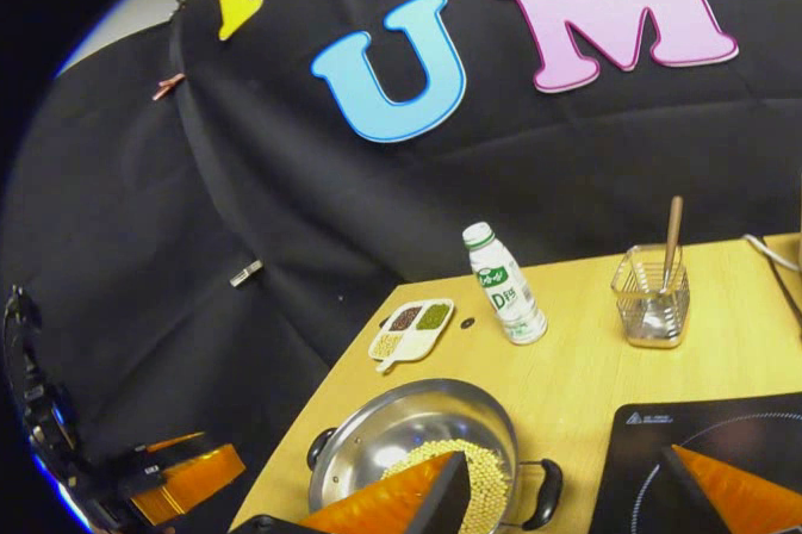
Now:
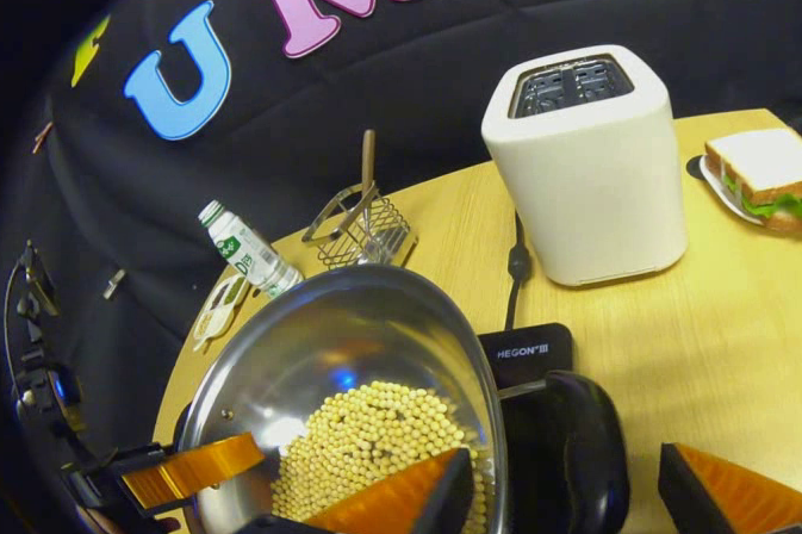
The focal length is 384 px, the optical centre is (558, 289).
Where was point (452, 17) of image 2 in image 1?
[706, 95]
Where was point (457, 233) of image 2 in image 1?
[729, 300]
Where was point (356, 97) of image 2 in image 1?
[598, 148]
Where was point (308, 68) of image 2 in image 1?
[553, 105]
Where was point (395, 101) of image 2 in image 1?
[634, 161]
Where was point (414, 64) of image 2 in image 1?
[665, 132]
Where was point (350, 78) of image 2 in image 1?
[600, 129]
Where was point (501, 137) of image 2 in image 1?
out of view
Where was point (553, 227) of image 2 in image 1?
out of view
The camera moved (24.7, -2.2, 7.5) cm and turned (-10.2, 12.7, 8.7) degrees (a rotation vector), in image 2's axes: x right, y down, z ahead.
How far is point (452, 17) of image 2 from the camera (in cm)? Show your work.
Match in image 1: (706, 95)
Lens distortion: too large to triangulate
Depth ≈ 45.5 cm
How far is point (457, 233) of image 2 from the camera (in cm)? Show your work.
Match in image 1: (729, 300)
Lens distortion: too large to triangulate
Depth ≈ 44.3 cm
